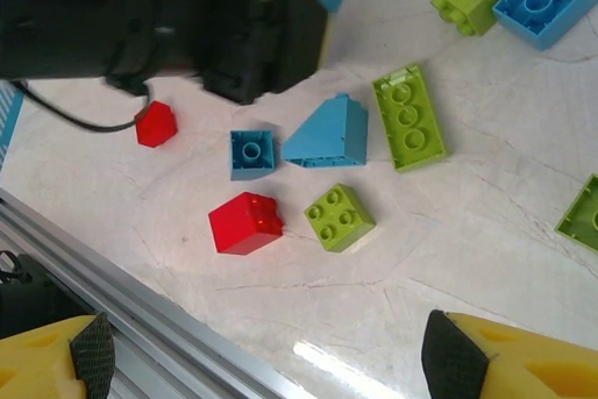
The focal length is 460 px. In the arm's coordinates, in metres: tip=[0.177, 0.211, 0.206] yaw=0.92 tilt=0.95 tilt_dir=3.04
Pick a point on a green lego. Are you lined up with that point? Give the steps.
Green lego: at (339, 216)
Going straight down, the gripper lands at: (482, 319)
Error right in the image ~ -0.070 m
Error up in the image ~ 0.061 m
Image right, in the arm's axes = (cos(yaw), sin(yaw)) = (cos(0.92), sin(0.92)) = (0.606, 0.796)
Image up, in the arm's axes = (-sin(yaw), cos(yaw)) = (-0.796, 0.606)
Move = error right * image right + error up * image up = -0.070 * (0.606, 0.796) + 0.061 * (-0.796, 0.606) = (-0.091, -0.019) m
Target = tip + move = (0.177, 0.211) + (-0.091, -0.019) = (0.086, 0.192) m
Distance to move = sqrt((-0.091)**2 + (-0.019)**2) = 0.093 m
Lined up (within 0.02 m)? 0.093 >= 0.02, so no
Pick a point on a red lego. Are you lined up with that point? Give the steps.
Red lego: at (246, 222)
Going straight down, the gripper lands at: (482, 319)
Error right in the image ~ -0.138 m
Error up in the image ~ 0.064 m
Image right, in the arm's axes = (cos(yaw), sin(yaw)) = (cos(0.92), sin(0.92)) = (0.606, 0.796)
Image up, in the arm's axes = (-sin(yaw), cos(yaw)) = (-0.796, 0.606)
Move = error right * image right + error up * image up = -0.138 * (0.606, 0.796) + 0.064 * (-0.796, 0.606) = (-0.135, -0.071) m
Target = tip + move = (0.177, 0.211) + (-0.135, -0.071) = (0.042, 0.140) m
Distance to move = sqrt((-0.135)**2 + (-0.071)**2) = 0.153 m
Lined up (within 0.02 m)? 0.153 >= 0.02, so no
